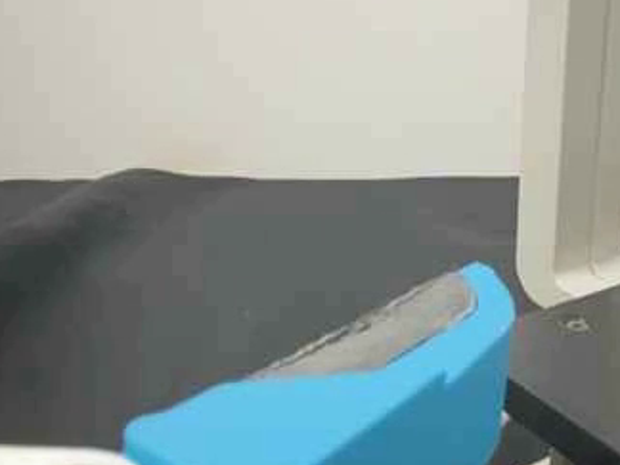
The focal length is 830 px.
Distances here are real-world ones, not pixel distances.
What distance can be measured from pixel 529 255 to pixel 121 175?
669mm

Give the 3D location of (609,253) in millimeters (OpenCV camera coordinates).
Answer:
(116, 8, 316)

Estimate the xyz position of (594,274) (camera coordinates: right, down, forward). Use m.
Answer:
(0.108, 0.016, 0.310)

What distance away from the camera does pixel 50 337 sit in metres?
0.631

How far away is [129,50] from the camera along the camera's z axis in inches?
37.70

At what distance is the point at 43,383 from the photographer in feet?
1.892

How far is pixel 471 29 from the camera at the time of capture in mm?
901

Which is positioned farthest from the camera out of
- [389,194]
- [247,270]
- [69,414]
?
[389,194]

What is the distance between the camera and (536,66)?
29.7 centimetres

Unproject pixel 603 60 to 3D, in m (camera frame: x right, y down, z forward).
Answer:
(0.106, -0.062, 0.290)

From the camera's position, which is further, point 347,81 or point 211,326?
point 347,81

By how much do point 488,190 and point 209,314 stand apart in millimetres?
382

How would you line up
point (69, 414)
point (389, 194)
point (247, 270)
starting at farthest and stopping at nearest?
point (389, 194)
point (247, 270)
point (69, 414)

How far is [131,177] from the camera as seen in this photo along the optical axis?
91.5 centimetres

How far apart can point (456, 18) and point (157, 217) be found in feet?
1.266

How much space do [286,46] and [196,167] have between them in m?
0.181

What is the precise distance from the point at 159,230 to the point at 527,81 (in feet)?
1.886

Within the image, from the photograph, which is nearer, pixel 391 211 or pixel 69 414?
pixel 69 414

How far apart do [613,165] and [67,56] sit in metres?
0.787

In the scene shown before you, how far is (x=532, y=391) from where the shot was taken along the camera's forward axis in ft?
0.735

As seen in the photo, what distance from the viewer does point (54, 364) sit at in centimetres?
59.6

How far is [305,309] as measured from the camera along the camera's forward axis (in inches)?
25.93
